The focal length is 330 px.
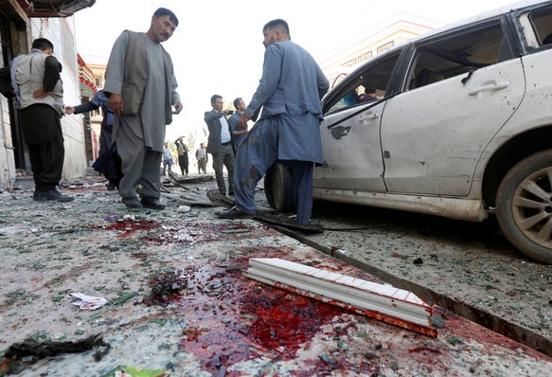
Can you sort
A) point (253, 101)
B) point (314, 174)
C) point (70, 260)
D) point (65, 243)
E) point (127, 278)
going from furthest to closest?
point (314, 174)
point (253, 101)
point (65, 243)
point (70, 260)
point (127, 278)

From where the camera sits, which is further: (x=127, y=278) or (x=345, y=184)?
(x=345, y=184)

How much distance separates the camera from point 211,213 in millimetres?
3652

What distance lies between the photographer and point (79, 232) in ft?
8.67

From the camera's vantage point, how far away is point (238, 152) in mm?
3388

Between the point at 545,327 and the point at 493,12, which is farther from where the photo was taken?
the point at 493,12

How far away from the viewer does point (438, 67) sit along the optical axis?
11.0 feet

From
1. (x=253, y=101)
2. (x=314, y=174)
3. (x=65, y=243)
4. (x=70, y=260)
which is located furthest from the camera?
(x=314, y=174)

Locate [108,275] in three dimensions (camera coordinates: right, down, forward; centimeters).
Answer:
(-82, 43, 168)

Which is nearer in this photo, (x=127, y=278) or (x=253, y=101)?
(x=127, y=278)

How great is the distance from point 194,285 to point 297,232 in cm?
151

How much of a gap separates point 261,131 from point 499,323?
7.82 feet

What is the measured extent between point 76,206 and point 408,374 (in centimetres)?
424

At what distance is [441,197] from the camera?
247 cm

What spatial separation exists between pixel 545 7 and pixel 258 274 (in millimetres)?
2521

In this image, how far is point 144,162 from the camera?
3.94 meters

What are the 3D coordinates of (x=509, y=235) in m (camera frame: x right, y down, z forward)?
(1.52, 0.30, 2.09)

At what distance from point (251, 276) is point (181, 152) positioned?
1747cm

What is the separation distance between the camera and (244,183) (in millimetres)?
3246

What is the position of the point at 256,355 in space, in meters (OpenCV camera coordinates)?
(-0.06, 0.51, 1.01)

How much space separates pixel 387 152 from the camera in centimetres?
284

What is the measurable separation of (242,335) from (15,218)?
10.2ft

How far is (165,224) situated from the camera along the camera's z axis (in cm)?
300
